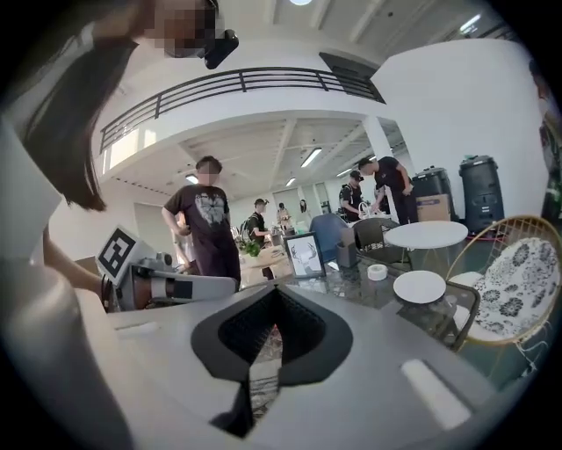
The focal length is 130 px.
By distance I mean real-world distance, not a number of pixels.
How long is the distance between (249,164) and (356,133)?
293.6 centimetres

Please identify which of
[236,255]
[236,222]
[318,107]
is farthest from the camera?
[236,222]

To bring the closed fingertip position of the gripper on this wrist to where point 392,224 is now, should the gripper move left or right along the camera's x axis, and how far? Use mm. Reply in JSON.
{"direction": "right", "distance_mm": 1120}

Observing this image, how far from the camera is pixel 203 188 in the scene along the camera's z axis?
1021mm

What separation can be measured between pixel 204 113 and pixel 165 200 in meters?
3.523

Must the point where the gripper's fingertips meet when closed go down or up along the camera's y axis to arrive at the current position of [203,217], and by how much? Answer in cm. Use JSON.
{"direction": "up", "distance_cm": 9.0}

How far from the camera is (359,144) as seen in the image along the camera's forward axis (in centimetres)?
346.6

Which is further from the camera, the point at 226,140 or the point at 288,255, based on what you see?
the point at 226,140

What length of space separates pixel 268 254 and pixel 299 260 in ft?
4.295

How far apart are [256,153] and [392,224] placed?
309.5 cm

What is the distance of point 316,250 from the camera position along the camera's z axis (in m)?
0.530

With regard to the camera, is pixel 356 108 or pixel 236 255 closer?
pixel 236 255

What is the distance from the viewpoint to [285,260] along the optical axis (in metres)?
1.558

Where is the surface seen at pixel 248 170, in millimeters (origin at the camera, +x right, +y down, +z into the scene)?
(-946, -1575, 3890)

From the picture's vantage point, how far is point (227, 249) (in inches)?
42.74

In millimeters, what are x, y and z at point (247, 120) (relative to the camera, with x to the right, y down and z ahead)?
(-453, -1413, 1568)

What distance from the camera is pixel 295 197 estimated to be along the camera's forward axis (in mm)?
5085

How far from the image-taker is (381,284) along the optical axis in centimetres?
34.8

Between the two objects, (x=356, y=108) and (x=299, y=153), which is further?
(x=299, y=153)

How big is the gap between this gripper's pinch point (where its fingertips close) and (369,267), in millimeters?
472

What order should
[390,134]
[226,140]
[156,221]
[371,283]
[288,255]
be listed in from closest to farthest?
[371,283] < [288,255] < [226,140] < [390,134] < [156,221]

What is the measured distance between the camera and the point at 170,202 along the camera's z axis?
2.987 feet

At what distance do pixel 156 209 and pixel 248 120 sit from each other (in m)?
3.711

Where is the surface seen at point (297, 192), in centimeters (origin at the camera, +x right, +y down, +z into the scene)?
(68.3, -114.1, 509.7)

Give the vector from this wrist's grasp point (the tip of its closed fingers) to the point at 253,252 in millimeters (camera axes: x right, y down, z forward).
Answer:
(-303, 306, 1417)

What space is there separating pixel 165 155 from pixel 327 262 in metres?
3.090

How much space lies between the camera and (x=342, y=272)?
0.512 meters
